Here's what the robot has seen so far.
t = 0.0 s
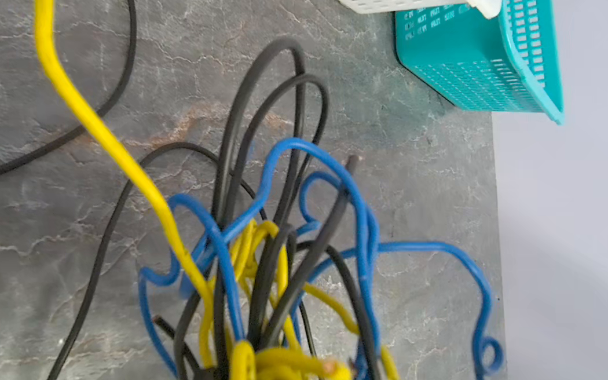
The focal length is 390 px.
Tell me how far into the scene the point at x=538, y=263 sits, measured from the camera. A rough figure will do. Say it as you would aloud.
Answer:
six hundred seventy-six millimetres
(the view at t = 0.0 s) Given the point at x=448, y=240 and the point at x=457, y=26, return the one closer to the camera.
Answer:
the point at x=457, y=26
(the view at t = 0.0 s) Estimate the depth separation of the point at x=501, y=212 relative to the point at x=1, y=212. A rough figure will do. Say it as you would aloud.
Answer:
five hundred seventy-two millimetres
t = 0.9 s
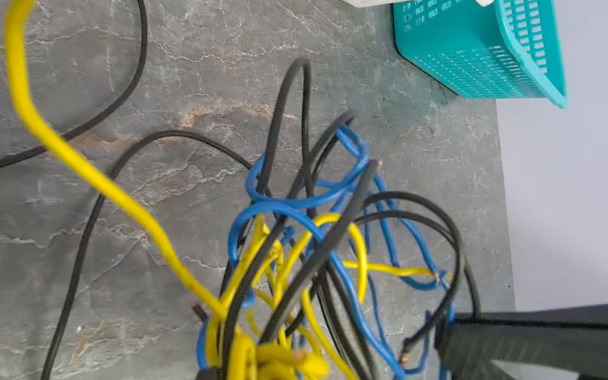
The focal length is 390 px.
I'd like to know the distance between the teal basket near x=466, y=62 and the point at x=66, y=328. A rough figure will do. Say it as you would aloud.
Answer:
four hundred twenty-two millimetres
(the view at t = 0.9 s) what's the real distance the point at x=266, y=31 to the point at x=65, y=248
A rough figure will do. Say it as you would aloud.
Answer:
one hundred ninety-four millimetres
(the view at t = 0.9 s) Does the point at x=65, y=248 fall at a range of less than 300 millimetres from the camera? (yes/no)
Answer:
yes
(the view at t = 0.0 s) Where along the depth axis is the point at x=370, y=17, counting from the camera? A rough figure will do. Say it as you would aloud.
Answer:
three hundred ninety-five millimetres
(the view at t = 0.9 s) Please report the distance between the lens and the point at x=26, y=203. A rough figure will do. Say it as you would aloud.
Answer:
one hundred forty-seven millimetres
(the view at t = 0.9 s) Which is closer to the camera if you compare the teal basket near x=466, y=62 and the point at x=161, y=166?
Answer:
the point at x=161, y=166
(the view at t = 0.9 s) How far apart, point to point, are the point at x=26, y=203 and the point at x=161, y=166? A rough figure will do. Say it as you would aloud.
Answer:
sixty-nine millimetres
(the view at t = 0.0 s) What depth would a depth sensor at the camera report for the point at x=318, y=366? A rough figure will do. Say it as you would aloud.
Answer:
eighty-eight millimetres
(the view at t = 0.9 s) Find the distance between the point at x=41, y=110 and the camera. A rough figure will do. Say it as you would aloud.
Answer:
one hundred fifty-four millimetres
